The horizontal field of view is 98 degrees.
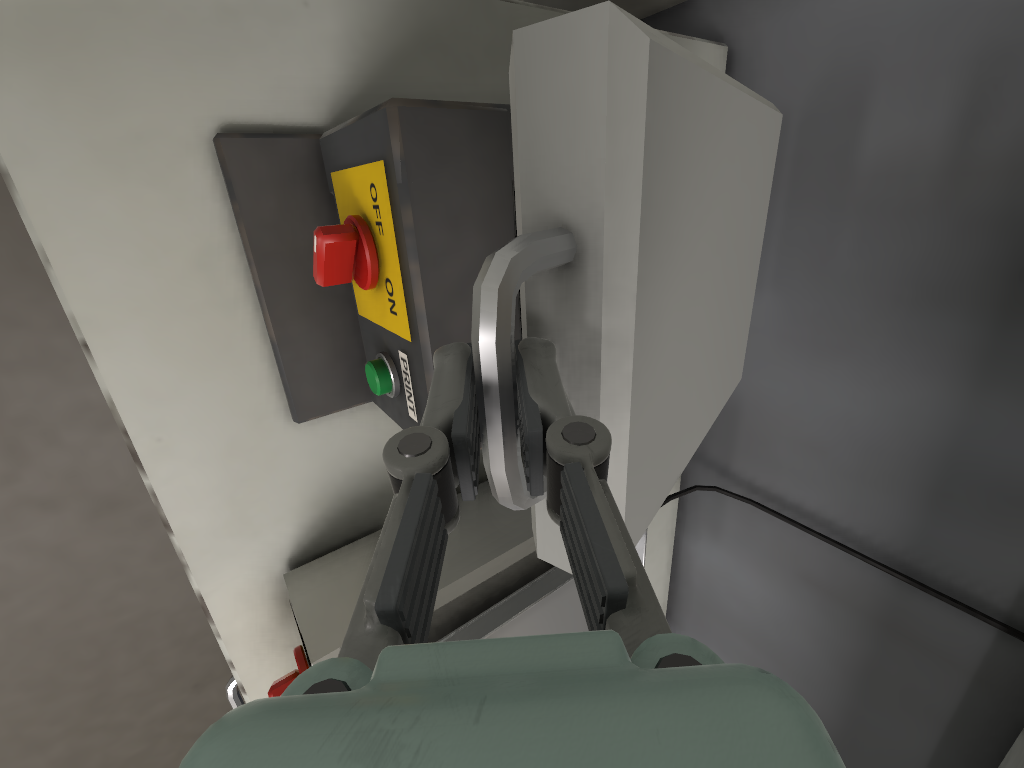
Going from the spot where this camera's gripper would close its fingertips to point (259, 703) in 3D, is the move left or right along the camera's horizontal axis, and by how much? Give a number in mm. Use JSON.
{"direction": "left", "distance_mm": 25}

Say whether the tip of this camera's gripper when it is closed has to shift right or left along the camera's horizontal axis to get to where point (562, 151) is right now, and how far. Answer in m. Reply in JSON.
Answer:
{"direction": "right", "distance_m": 0.019}

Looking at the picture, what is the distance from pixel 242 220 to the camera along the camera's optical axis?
0.947 ft

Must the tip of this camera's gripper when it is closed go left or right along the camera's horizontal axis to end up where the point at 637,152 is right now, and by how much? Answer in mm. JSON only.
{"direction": "right", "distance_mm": 40}

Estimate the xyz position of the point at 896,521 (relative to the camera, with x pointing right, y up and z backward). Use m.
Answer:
(0.452, -0.162, -0.526)

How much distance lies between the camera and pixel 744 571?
72.2 centimetres

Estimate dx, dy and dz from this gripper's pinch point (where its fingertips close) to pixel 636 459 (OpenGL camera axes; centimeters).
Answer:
(5.4, -2.5, -4.1)

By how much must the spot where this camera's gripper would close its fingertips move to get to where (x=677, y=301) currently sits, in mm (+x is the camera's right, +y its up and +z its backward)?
(71, 38, -45)

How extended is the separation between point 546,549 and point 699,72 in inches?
7.62

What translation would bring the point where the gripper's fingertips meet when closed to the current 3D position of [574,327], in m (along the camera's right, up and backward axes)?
(0.026, 0.024, -0.016)

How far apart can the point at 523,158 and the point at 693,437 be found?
0.183 m

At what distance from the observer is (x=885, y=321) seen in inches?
19.00

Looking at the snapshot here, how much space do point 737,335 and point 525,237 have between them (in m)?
0.237

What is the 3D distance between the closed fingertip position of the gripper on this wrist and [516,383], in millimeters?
9

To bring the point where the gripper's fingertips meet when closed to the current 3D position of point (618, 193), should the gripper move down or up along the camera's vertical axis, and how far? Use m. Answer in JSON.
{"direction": "up", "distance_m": 0.060}

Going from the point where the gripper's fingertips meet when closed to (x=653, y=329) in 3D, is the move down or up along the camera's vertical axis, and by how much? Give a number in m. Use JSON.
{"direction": "up", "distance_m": 0.024}

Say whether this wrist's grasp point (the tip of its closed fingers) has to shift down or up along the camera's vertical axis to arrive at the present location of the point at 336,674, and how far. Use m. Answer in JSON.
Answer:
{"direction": "down", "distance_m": 0.037}

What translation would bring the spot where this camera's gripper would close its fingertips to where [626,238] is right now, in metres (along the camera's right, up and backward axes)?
(0.039, 0.049, 0.000)

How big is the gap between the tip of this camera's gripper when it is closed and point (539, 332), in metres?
0.038

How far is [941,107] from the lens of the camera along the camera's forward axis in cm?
40.6
